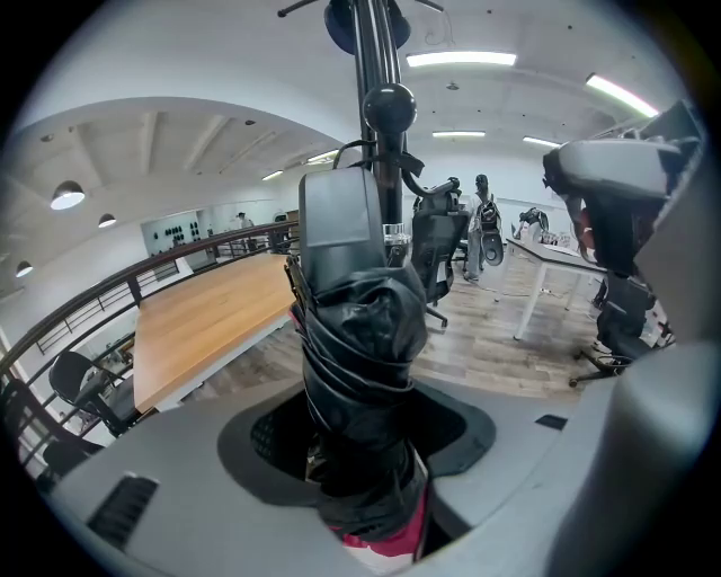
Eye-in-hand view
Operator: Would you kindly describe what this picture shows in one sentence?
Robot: A fisheye view of a bright room with a wood-look floor, showing robotic equipment partly wrapped in shiny black material up close, with tables, office chairs, a railing and ceiling lights around it.
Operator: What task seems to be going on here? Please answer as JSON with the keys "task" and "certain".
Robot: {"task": "unclear; robotic equipment is in an office or workshop, with no definite manipulation visible", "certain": false}
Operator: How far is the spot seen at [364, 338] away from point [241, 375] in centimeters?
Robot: 154.3 cm
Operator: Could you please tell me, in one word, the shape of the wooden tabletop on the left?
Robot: Rectangular
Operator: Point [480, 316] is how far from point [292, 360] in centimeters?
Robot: 195.7 cm
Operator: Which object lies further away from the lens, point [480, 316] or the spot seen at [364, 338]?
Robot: Point [480, 316]
